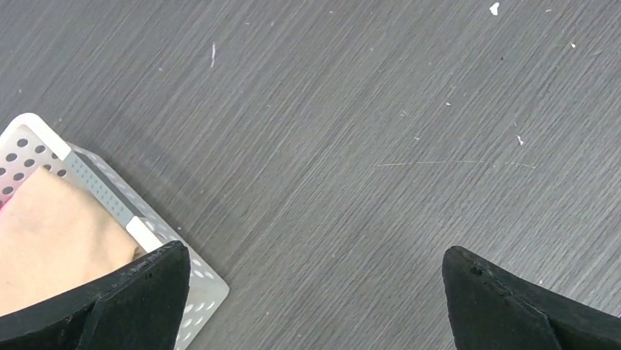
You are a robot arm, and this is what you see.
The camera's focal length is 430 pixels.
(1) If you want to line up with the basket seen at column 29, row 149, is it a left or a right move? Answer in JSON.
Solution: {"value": "left"}
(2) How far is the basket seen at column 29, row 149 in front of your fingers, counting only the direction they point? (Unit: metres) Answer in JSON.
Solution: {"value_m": 0.172}
